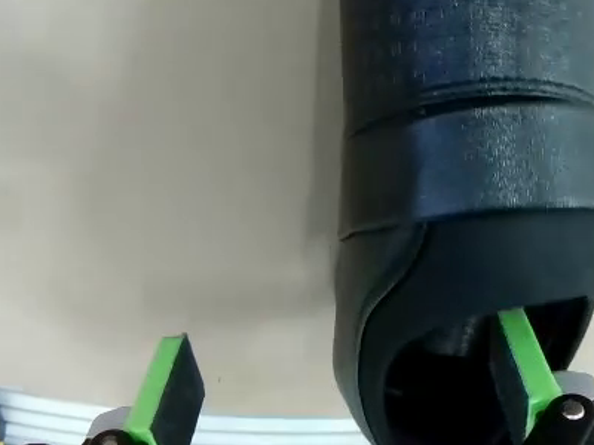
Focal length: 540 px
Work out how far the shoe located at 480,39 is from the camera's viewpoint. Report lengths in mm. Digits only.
99

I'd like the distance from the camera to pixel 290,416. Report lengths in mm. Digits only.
280

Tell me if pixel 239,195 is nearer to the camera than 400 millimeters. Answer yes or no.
Yes.

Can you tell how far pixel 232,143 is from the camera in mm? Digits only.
180

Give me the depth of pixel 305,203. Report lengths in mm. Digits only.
197

